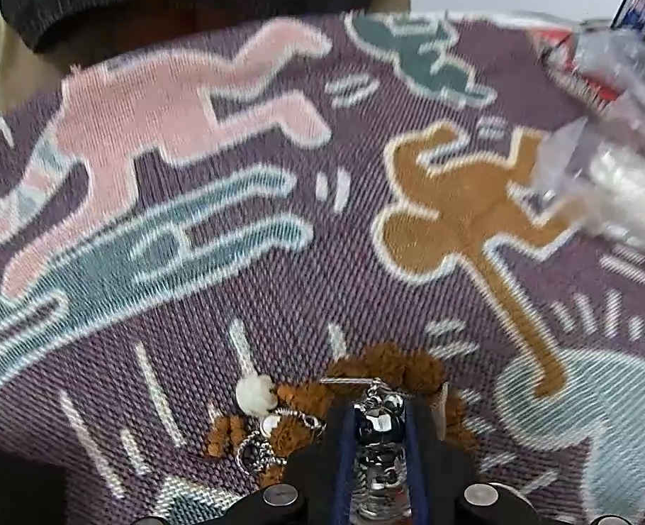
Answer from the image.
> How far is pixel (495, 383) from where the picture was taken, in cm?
Roughly 19.6 cm.
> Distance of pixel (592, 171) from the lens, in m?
Roughly 0.250 m.
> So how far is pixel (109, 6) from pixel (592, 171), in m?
Roughly 0.467 m.
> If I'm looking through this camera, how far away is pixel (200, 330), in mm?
Roughly 206 mm.
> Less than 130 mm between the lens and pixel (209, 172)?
No.
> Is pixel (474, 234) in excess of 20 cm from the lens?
Yes.
